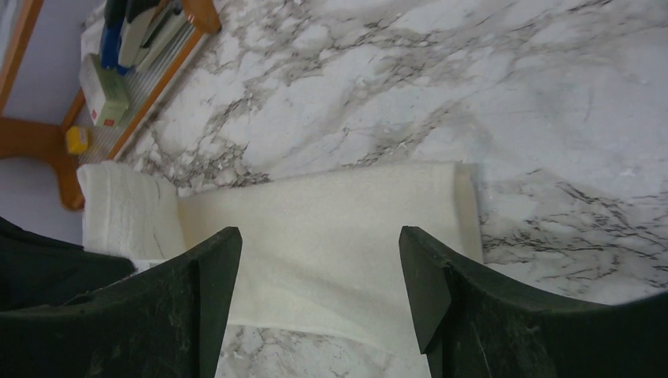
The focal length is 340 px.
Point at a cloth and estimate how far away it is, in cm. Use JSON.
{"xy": [131, 210], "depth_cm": 27.2}
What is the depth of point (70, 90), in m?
0.683
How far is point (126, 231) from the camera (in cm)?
26.8
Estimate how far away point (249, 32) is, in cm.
38.4
